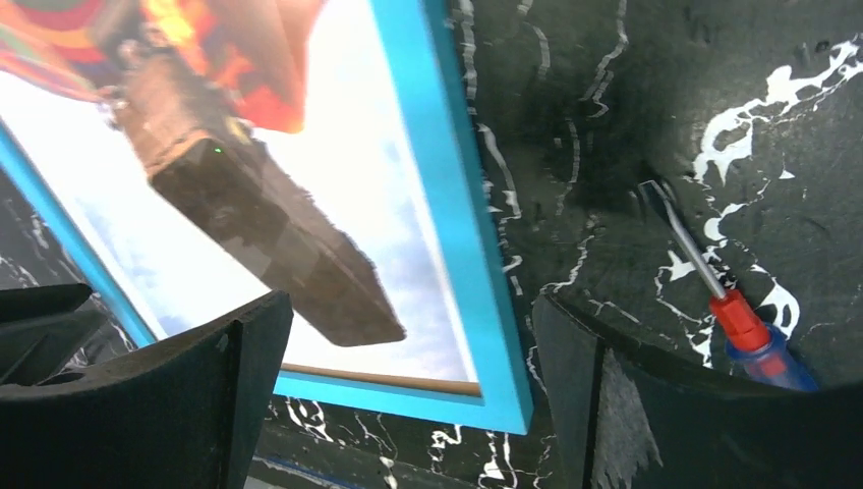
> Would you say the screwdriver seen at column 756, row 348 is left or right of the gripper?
Right
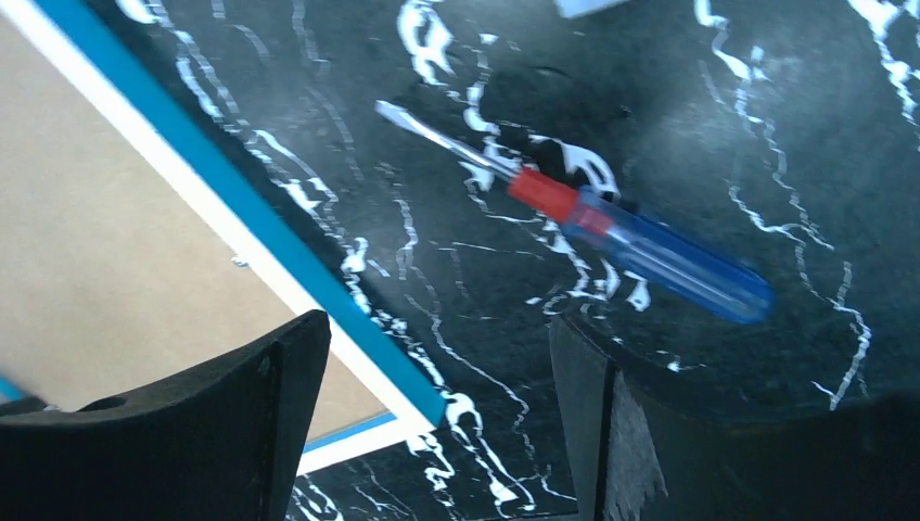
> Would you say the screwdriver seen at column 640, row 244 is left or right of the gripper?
Right
